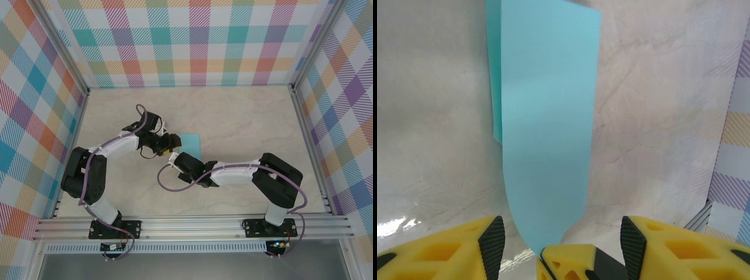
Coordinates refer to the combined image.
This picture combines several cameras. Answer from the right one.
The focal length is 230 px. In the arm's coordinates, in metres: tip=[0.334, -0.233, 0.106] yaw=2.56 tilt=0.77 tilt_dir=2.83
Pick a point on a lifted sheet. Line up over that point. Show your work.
Lifted sheet: at (546, 116)
Where the gripper would land: (474, 169)
Gap right in the image ≈ 0.057 m
Gap up in the image ≈ 0.029 m
Image right, in the arm's axes = (cos(yaw), sin(yaw)) = (cos(2.56), sin(2.56)) = (-0.836, 0.549)
Image up, in the arm's axes = (-sin(yaw), cos(yaw)) = (-0.549, -0.836)
Move = gap right × image right + gap up × image up = 0.057 × (-0.836, 0.549) + 0.029 × (-0.549, -0.836) = (-0.064, 0.007) m
Goal = tip + move = (0.334, -0.233) + (-0.064, 0.007) = (0.270, -0.226) m
Distance to move = √((-0.064)² + 0.007²) = 0.064 m
Lined up already (within 0.02 m)? 0.064 ≥ 0.02, so no
